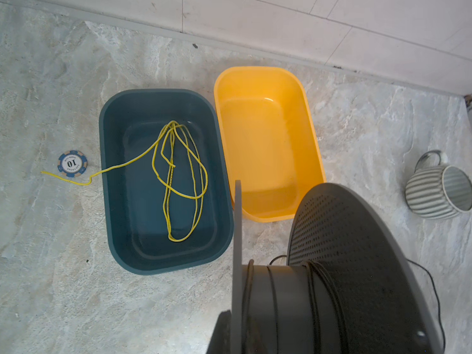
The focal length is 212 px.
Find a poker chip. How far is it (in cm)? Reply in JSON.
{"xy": [71, 163], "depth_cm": 32.9}
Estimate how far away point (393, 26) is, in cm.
42.4
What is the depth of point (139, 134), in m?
0.36
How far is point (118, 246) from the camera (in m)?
0.28
